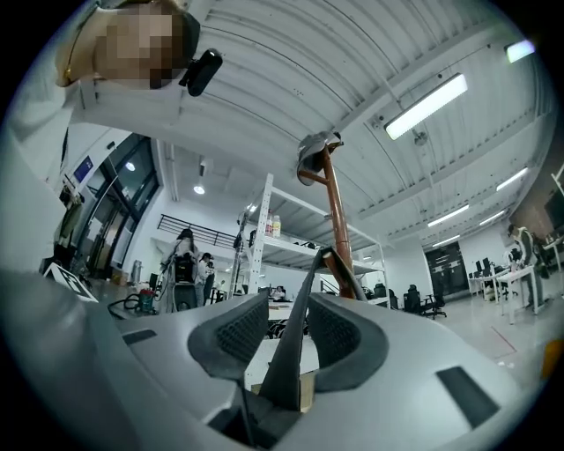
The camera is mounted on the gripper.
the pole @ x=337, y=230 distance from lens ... 29.3cm.
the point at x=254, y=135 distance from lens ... 155.4cm.
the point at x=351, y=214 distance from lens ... 299.5cm.
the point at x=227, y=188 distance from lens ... 492.4cm.
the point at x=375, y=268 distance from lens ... 153.1cm.
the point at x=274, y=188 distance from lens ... 100.6cm.
